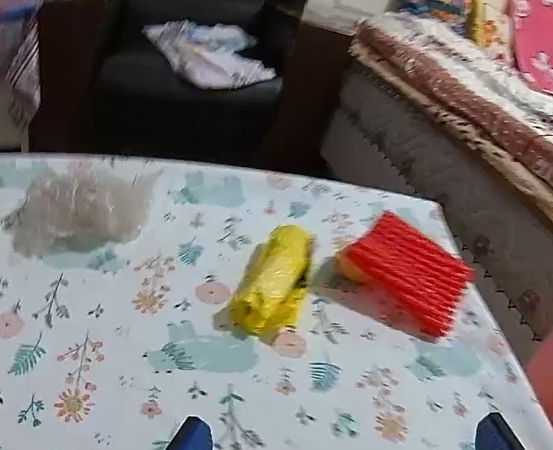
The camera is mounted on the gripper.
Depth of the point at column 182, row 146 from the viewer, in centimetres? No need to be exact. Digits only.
124
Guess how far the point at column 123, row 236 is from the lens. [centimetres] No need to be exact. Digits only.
30
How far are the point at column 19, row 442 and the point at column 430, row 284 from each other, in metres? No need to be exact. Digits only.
0.29
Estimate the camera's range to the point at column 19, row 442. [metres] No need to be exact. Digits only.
0.16
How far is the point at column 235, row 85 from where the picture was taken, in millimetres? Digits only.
1155
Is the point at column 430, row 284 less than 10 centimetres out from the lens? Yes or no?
No.
